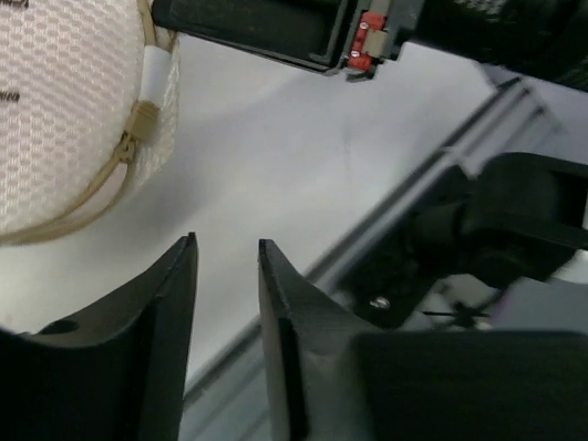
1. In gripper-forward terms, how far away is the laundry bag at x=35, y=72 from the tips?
Approx. 5.7 cm.
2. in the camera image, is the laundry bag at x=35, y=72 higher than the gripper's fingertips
Yes.
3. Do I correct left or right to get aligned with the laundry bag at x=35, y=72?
Left.
